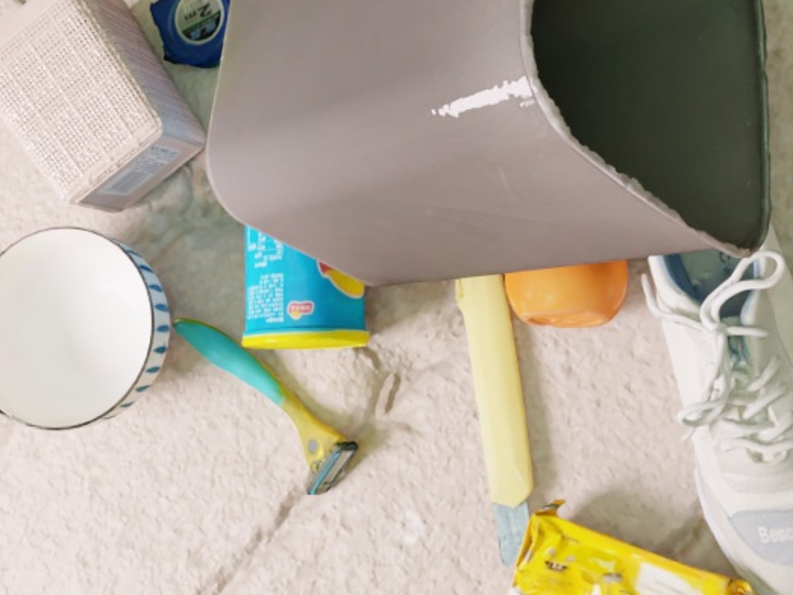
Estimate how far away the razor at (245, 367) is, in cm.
80.4
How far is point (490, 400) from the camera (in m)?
0.767
